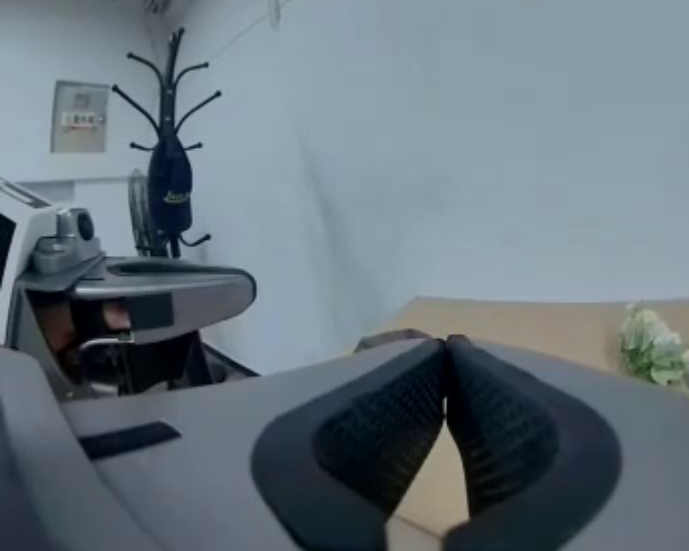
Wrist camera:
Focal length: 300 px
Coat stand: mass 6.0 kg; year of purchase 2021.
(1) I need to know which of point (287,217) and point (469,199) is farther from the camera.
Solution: That would be point (287,217).
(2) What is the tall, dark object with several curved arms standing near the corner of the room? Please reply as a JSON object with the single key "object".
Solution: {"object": "coat stand"}
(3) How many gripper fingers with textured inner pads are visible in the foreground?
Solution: Two gripper fingers
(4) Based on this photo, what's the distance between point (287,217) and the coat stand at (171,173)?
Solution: Straight line: 76 cm.
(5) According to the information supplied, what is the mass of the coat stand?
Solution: The mass of the coat stand is 6.0 kg.
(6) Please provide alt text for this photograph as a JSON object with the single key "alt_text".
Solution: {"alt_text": "A view from a robotic gripper in a room with pale walls, showing a tan surface, pale flowers at the right and a dark stand in the background."}
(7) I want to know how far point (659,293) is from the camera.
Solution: It's 62 cm away.
